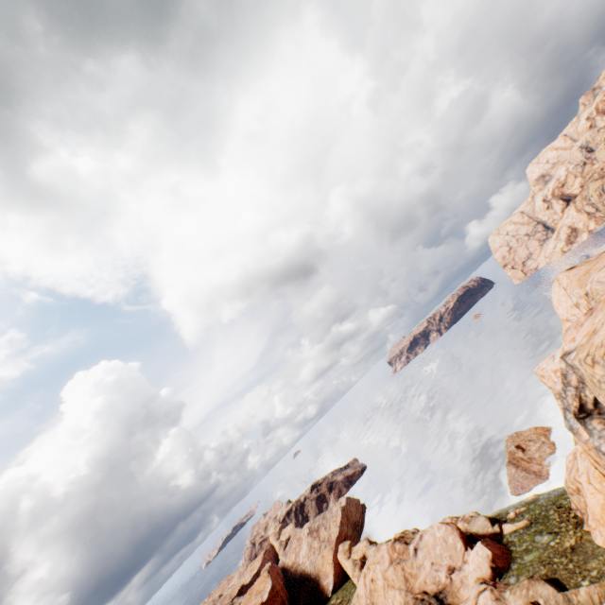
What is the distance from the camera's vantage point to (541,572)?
2925cm

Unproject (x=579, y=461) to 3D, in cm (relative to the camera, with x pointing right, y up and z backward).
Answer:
(2766, -1594, -3027)

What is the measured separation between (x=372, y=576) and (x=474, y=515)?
17305 millimetres

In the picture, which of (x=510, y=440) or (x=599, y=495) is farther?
(x=510, y=440)

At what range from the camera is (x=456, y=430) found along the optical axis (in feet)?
262

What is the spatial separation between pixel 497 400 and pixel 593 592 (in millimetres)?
58410

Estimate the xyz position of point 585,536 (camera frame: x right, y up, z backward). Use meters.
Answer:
(27.74, -22.93, -29.64)

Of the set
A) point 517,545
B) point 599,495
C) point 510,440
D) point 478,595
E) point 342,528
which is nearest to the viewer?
point 599,495

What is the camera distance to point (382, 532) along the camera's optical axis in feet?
223

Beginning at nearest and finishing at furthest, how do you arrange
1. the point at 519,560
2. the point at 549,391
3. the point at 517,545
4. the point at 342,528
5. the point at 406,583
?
the point at 519,560
the point at 517,545
the point at 406,583
the point at 549,391
the point at 342,528

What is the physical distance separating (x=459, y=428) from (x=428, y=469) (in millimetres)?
13633

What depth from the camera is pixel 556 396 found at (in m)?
22.7

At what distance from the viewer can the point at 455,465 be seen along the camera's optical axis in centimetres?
6662

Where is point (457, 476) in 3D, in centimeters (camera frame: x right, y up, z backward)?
(3198, -3609, -6259)

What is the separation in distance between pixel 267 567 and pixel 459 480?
47202 mm

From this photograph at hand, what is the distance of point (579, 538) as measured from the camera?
29.9 m

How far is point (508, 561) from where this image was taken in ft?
110

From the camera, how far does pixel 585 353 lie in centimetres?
1644

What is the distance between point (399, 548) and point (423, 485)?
33.0 meters

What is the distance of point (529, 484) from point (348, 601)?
122 feet

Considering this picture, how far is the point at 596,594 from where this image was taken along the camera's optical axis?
900 inches

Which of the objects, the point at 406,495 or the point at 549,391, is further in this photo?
the point at 406,495

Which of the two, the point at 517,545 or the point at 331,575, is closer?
the point at 517,545
